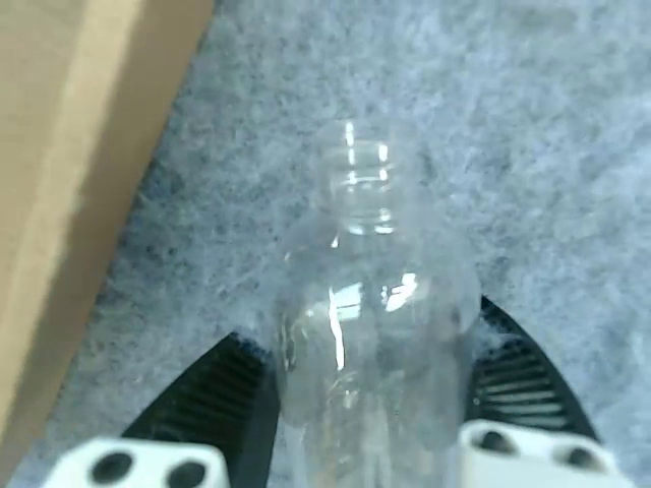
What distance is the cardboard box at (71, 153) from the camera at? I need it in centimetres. roughly 6.3 centimetres
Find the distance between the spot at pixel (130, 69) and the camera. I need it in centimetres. roughly 6.2 centimetres
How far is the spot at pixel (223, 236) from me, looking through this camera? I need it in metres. roughly 0.114 metres
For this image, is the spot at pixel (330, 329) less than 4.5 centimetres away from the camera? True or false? false
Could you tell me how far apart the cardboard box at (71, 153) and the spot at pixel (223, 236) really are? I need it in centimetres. roughly 5.3 centimetres
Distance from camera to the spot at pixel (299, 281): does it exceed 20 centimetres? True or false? false
